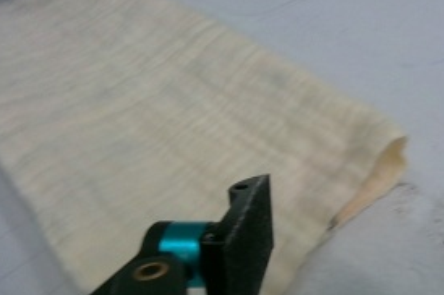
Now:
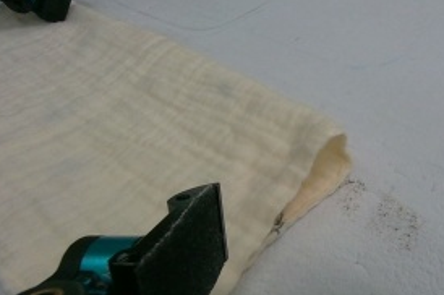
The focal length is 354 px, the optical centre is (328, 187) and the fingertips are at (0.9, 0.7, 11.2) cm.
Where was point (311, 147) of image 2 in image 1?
[373, 147]
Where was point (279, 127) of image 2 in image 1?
[336, 124]
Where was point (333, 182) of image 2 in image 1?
[386, 183]
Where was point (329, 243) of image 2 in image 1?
[383, 247]
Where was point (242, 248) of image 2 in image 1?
[297, 247]
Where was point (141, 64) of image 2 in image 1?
[192, 47]
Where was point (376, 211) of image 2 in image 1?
[429, 216]
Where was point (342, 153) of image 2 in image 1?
[400, 155]
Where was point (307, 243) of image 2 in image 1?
[359, 245]
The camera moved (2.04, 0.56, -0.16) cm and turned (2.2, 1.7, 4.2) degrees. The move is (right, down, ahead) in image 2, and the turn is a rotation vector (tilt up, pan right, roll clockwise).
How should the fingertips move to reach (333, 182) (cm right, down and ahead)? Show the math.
In image 1: (386, 183)
Lens distortion: small
Corrected for the turn = (386, 183) rotated by (-2.2, -1.7, -4.2) degrees = (375, 193)
Parallax in x = 375 - 333 = 42 px
Pixels from centre = 375 - 328 = 47 px
Depth = (focal length * move right - pixels from centre * move ahead) / parallax = (354 * 2.04 - 47 * (-0.16)) / 42 = (722.16 - (-7.52)) / 42 = 729.68 / 42 = 17.4 cm
Right of the camera = (x - centre x) * depth / focal length = (333 - 328) * 17.4 / 354 = 0.2 cm
Down from the camera = (y - centre y) * depth / focal length = (182 - 187) * 17.4 / 354 = -0.2 cm
From the fingertips = (right, down, depth) - fingertips = (0.2, -0.2, 17.4) - (0.9, 0.7, 11.2) = (-0.7, -0.9, 6.2) cm
Is that point where the fingertips would close? no
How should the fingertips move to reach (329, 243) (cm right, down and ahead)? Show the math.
In image 1: (383, 247)
Lens distortion: small
Corrected for the turn = (383, 247) rotated by (-2.2, -1.7, -4.2) degrees = (377, 257)
Parallax in x = 377 - 329 = 48 px
Pixels from centre = 377 - 328 = 49 px
Depth = (focal length * move right - pixels from centre * move ahead) / parallax = (354 * 2.04 - 49 * (-0.16)) / 48 = (722.16 - (-7.84)) / 48 = 730 / 48 = 15.2 cm
Right of the camera = (x - centre x) * depth / focal length = (329 - 328) * 15.2 / 354 = 0.0 cm
Down from the camera = (y - centre y) * depth / focal length = (243 - 187) * 15.2 / 354 = 2.4 cm
From the fingertips = (right, down, depth) - fingertips = (0.0, 2.4, 15.2) - (0.9, 0.7, 11.2) = (-0.9, 1.7, 4.0) cm
Is that point where the fingertips would close? no
